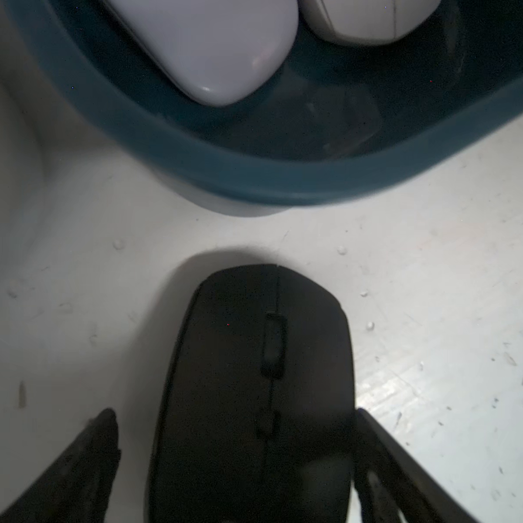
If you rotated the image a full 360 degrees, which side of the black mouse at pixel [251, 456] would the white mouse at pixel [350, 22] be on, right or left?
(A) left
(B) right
B
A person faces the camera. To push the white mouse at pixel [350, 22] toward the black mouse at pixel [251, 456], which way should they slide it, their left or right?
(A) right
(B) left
A
